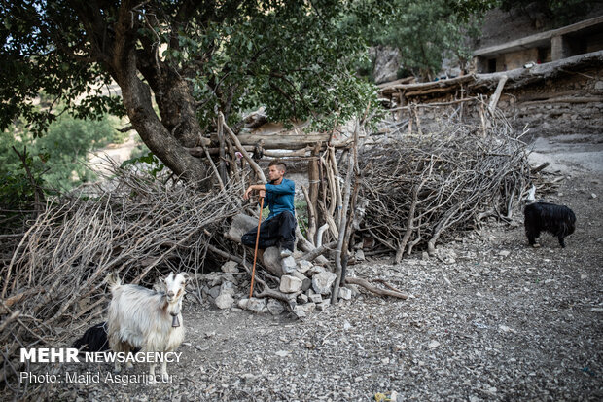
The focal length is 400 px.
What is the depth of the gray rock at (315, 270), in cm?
454.5
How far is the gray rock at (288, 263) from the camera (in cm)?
451.2
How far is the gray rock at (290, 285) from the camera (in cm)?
430.1
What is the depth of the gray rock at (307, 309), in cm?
413.3
